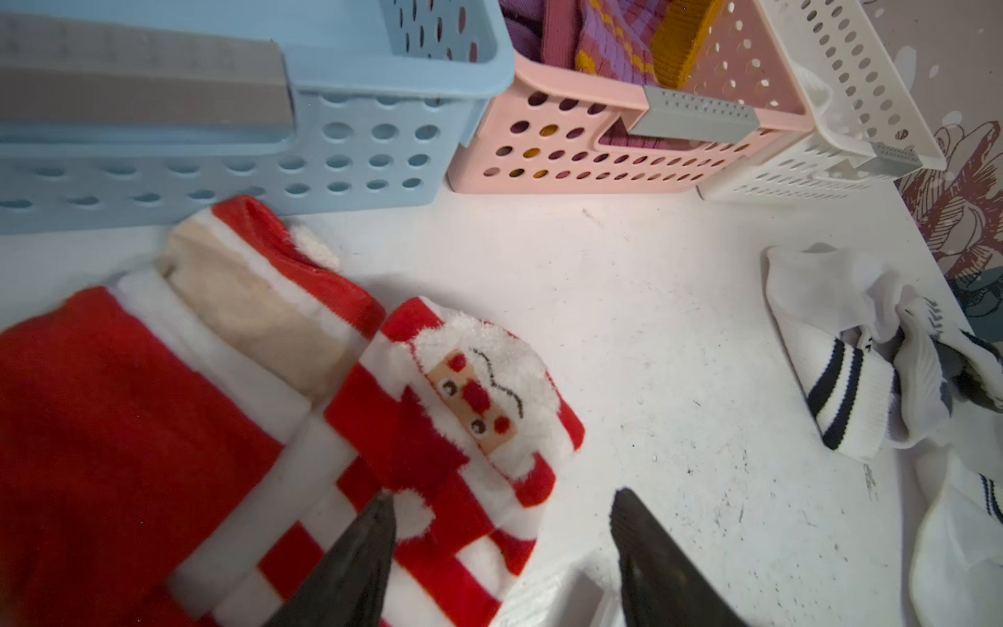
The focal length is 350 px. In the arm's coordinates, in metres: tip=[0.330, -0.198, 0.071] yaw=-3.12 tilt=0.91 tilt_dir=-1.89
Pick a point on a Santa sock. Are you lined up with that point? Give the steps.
Santa sock: pixel (478, 390)
Spot straight below the gripper: (458, 492)
Offset right in the image: about 0.001 m
Offset up in the image: about 0.031 m
Image right, in the arm's axes = (cos(yaw), sin(yaw)) = (cos(-3.12), sin(-3.12)) = (-1.000, -0.022)
Image up, in the arm's axes = (-sin(yaw), cos(yaw)) = (0.022, -1.000)
Move = offset right * image right + offset up * image up = 0.001 * (-1.000, -0.022) + 0.031 * (0.022, -1.000) = (0.000, -0.031) m
Goal = tip + move = (0.330, -0.198) + (0.000, -0.031) = (0.330, -0.229) m
Distance to move = sqrt(0.000^2 + (-0.031)^2) = 0.031 m
Lined up (within 0.02 m)? 0.031 >= 0.02, so no
